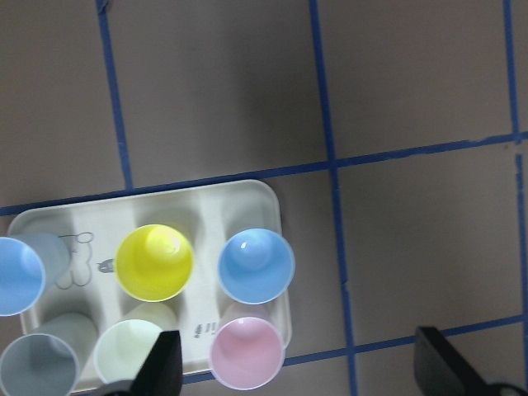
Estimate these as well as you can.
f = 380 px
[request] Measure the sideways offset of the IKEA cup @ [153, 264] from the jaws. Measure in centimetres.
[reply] 14.3 left
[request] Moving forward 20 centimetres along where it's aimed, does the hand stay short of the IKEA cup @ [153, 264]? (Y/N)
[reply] Y
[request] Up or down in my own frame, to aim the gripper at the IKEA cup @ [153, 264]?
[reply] down
